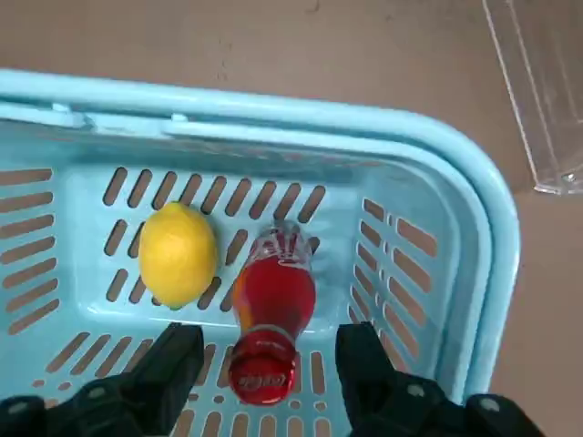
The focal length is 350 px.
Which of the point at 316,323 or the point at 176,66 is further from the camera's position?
the point at 316,323

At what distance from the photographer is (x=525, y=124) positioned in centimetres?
30.0

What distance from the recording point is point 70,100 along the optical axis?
0.417 feet

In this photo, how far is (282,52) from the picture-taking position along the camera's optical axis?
0.943ft

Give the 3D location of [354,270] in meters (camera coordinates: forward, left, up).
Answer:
(0.308, -0.053, -0.043)

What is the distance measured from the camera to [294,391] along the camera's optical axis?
276 mm

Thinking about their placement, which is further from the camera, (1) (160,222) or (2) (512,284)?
(1) (160,222)

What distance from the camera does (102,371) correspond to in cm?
27.7

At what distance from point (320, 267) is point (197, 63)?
20.5 centimetres

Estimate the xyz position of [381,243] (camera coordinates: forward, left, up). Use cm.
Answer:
(25.0, -6.2, -1.5)

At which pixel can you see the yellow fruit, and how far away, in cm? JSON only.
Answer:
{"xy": [178, 253], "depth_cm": 26.4}

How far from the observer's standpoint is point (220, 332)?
1.099 feet

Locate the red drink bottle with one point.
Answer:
(271, 314)

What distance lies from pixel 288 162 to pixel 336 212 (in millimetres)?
62

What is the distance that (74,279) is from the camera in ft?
1.06

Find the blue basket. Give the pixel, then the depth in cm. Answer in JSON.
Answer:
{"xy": [474, 218], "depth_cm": 14.0}

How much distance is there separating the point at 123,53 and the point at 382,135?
0.841ft

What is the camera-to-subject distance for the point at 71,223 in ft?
1.02

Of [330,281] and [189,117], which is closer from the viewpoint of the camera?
[189,117]

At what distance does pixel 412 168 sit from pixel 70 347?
309mm
